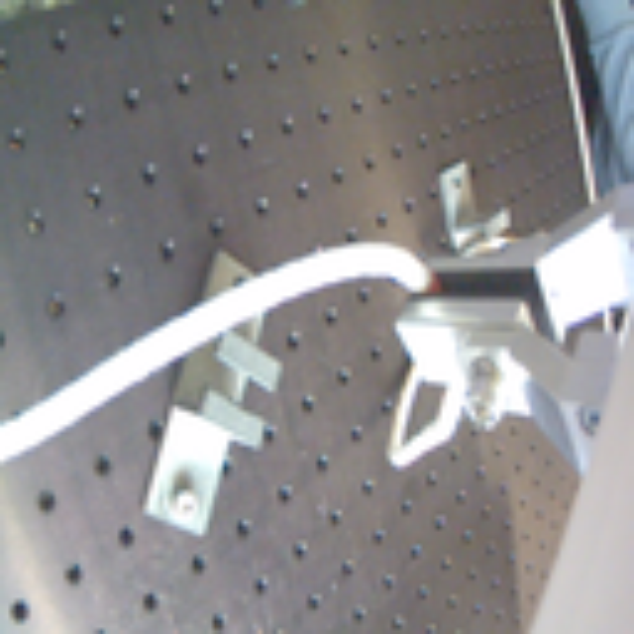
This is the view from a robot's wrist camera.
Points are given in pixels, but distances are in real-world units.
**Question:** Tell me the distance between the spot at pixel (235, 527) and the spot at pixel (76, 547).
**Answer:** About 7.2 centimeters apart.

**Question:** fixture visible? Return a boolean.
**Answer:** True

